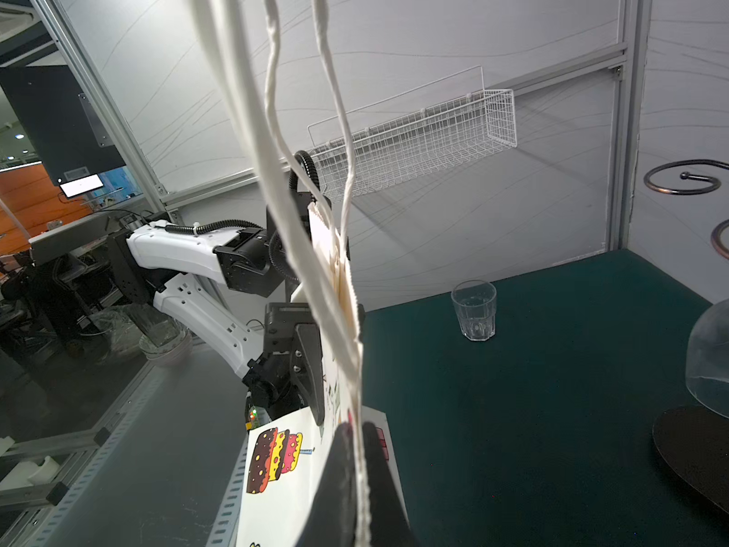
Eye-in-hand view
> Can you measure the point at x=561, y=239 to the point at x=331, y=289?
A) 0.824 meters B) 0.400 meters
A) 0.824 meters
> Can you measure the point at x=701, y=123 to the point at x=569, y=290?
A) 0.329 meters B) 1.264 meters C) 0.645 meters
A) 0.329 meters
> Can you measure the point at x=177, y=105 to the point at x=625, y=413?
A) 0.140 meters B) 0.264 meters C) 0.498 meters D) 0.939 meters
D) 0.939 meters
> So how far away from us is the point at x=701, y=123 in this picture?
A) 0.269 meters B) 0.505 meters
B) 0.505 meters
> What depth does the camera see the point at x=625, y=413 at?
A) 0.457 meters B) 0.212 meters C) 0.046 meters D) 0.099 meters
A) 0.457 meters
> I'm trying to figure out if the point at x=126, y=276 or the point at x=331, y=289 is closer to the camera. Which?
A) the point at x=126, y=276 B) the point at x=331, y=289
B) the point at x=331, y=289
> Report the depth value at the point at x=177, y=105.
A) 1.334 meters B) 0.624 meters
B) 0.624 meters
> Along the viewing direction, how far away is the point at x=569, y=290?
A) 0.690 meters B) 1.116 meters C) 0.427 meters
A) 0.690 meters
